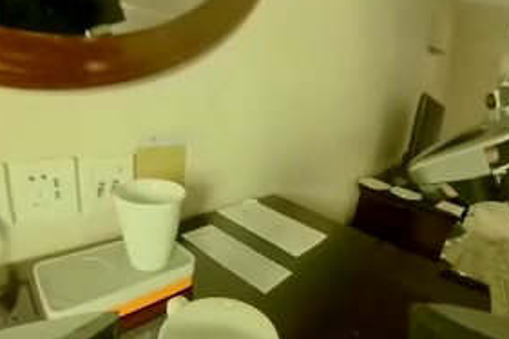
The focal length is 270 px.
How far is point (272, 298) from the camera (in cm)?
35.8
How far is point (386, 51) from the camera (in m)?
1.129
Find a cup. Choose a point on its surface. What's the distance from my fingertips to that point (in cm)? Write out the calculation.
Where the fingertips would meet: pixel (284, 303), depth ≈ 11.0 cm
Cup: pixel (140, 220), depth ≈ 27.5 cm
Ahead = object depth - fingertip depth = 27.5 - 11.0 = 16.5 cm
Right of the fingertips ≈ -14.1 cm
Down from the fingertips ≈ -0.8 cm
Distance = √(ahead² + right² + down²) = √(16.5² + (-14.1)² + (-0.8)²) = 21.7 cm
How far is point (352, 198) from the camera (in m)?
1.276
